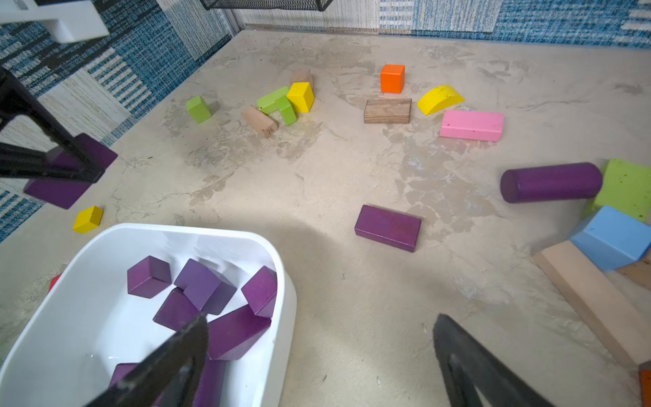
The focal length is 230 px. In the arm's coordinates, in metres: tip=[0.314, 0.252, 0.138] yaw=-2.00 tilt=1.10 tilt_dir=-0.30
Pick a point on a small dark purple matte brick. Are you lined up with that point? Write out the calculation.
Small dark purple matte brick: at (261, 287)
Spot straight below the gripper: (358, 355)
Error right in the image ≈ -0.080 m
Error up in the image ≈ 0.048 m
Image right, in the arm's axes = (cos(yaw), sin(yaw)) = (cos(-2.00), sin(-2.00)) = (-0.416, -0.909)
Image up, in the arm's axes = (-sin(yaw), cos(yaw)) = (0.909, -0.416)
Move = error right × image right + error up × image up = -0.080 × (-0.416, -0.909) + 0.048 × (0.909, -0.416) = (0.077, 0.053) m
New position = tip + move = (0.314, 0.252) + (0.077, 0.053) = (0.391, 0.305) m
Distance to move = √(0.077² + 0.053²) = 0.093 m
Lined up (within 0.02 m)? 0.093 ≥ 0.02, so no
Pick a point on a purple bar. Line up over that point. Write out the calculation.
Purple bar: at (385, 226)
Spot straight below the gripper: (358, 355)
Error right in the image ≈ 0.037 m
Error up in the image ≈ 0.099 m
Image right, in the arm's axes = (cos(yaw), sin(yaw)) = (cos(-2.00), sin(-2.00)) = (-0.416, -0.909)
Image up, in the arm's axes = (-sin(yaw), cos(yaw)) = (0.909, -0.416)
Move = error right × image right + error up × image up = 0.037 × (-0.416, -0.909) + 0.099 × (0.909, -0.416) = (0.075, -0.075) m
New position = tip + move = (0.314, 0.252) + (0.075, -0.075) = (0.389, 0.177) m
Distance to move = √(0.075² + (-0.075)²) = 0.106 m
Lined up before moving (within 0.02 m)? 0.106 ≥ 0.02, so no
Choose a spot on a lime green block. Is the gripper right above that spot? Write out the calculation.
Lime green block: at (268, 106)
Spot straight below the gripper: (358, 355)
Error right in the image ≈ -0.119 m
Error up in the image ≈ 0.327 m
Image right, in the arm's axes = (cos(yaw), sin(yaw)) = (cos(-2.00), sin(-2.00)) = (-0.416, -0.909)
Image up, in the arm's axes = (-sin(yaw), cos(yaw)) = (0.909, -0.416)
Move = error right × image right + error up × image up = -0.119 × (-0.416, -0.909) + 0.327 × (0.909, -0.416) = (0.347, -0.028) m
New position = tip + move = (0.314, 0.252) + (0.347, -0.028) = (0.661, 0.224) m
Distance to move = √(0.347² + (-0.028)²) = 0.348 m
Lined up (within 0.02 m)? 0.348 ≥ 0.02, so no
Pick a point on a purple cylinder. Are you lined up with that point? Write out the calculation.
Purple cylinder: at (568, 181)
Spot straight below the gripper: (358, 355)
Error right in the image ≈ 0.190 m
Error up in the image ≈ 0.112 m
Image right, in the arm's axes = (cos(yaw), sin(yaw)) = (cos(-2.00), sin(-2.00)) = (-0.416, -0.909)
Image up, in the arm's axes = (-sin(yaw), cos(yaw)) = (0.909, -0.416)
Move = error right × image right + error up × image up = 0.190 × (-0.416, -0.909) + 0.112 × (0.909, -0.416) = (0.023, -0.219) m
New position = tip + move = (0.314, 0.252) + (0.023, -0.219) = (0.337, 0.033) m
Distance to move = √(0.023² + (-0.219)²) = 0.220 m
Lined up (within 0.02 m)? 0.220 ≥ 0.02, so no
